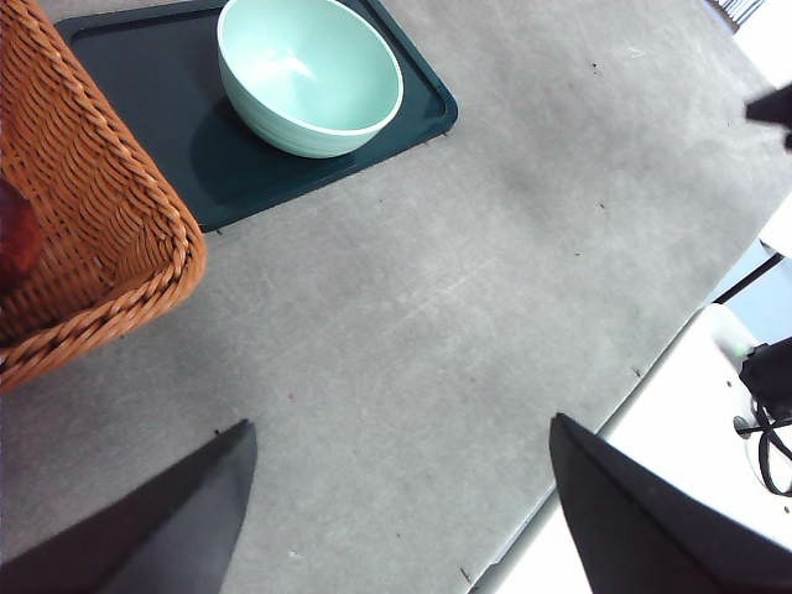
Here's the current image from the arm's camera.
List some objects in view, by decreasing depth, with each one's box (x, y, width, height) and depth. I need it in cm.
mint green bowl: [218, 0, 185, 158]; 41.7 cm
dark green tray: [57, 0, 401, 231]; 37.2 cm
brown wicker basket: [0, 0, 205, 391]; 28.7 cm
dark red object: [0, 178, 42, 114]; 23.5 cm

